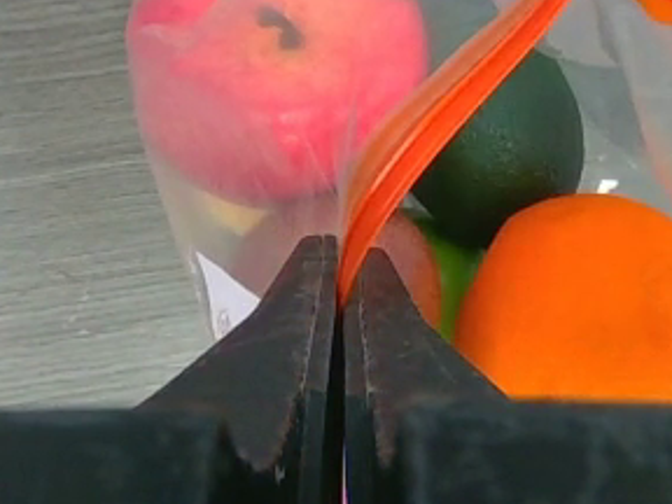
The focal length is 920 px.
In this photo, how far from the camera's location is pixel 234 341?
0.104 m

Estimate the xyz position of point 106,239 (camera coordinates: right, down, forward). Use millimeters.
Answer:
(-88, -5, 352)

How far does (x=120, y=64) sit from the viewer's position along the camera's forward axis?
0.344m

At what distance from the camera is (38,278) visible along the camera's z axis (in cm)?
35.0

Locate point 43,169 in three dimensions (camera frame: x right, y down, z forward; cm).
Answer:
(-11.0, -3.2, 34.4)

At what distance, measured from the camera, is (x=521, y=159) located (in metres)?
0.260

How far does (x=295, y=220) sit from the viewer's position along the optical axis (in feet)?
0.768

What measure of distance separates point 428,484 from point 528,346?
0.199 metres

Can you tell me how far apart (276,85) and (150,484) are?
199 mm

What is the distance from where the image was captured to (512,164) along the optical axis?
0.260 metres

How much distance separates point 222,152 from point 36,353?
6.20 inches

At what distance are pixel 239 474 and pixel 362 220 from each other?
0.306ft

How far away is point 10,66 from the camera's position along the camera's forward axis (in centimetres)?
33.7

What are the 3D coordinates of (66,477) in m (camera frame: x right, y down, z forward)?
(-0.010, 0.008, 0.035)

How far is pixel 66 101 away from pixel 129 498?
329 millimetres

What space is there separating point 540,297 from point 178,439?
0.202 meters

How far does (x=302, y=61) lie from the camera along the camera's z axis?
0.229 m

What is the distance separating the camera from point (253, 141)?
23.1cm
